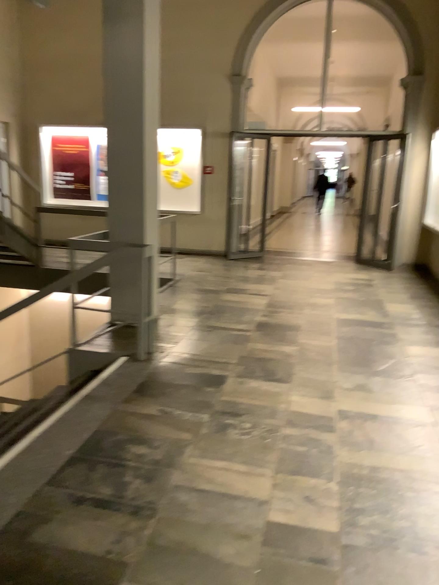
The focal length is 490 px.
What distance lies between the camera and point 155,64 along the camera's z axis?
4.26 meters

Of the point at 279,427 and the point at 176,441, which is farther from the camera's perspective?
the point at 279,427

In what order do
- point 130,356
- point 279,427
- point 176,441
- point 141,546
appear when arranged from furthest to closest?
point 130,356
point 279,427
point 176,441
point 141,546

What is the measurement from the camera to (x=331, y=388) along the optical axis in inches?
135

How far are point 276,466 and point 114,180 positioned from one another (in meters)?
2.94

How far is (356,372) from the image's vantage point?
12.2 feet

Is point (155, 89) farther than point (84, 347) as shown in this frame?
Yes

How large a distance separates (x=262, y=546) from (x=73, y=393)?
206 centimetres

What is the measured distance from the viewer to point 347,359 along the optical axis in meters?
3.99

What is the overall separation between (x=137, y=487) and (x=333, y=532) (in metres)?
0.90

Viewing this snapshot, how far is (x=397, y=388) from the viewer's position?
3467 mm

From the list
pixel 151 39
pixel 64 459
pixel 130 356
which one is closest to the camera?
pixel 64 459

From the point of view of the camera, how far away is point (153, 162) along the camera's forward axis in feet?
14.8

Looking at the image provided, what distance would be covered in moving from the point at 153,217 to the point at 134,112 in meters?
0.94

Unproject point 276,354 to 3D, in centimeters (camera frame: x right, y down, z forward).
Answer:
(47, 53, 405)

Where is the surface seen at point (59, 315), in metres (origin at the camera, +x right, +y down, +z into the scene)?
(-1.33, 0.20, 4.01)

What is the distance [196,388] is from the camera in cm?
336

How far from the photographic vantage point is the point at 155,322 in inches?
185

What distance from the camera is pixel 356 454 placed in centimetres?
262

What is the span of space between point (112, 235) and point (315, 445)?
8.69 feet

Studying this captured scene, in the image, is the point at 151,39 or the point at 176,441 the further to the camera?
the point at 151,39

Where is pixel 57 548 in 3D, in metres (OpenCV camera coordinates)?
(-0.64, 1.01, 1.90)

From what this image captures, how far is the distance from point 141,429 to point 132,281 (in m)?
1.40
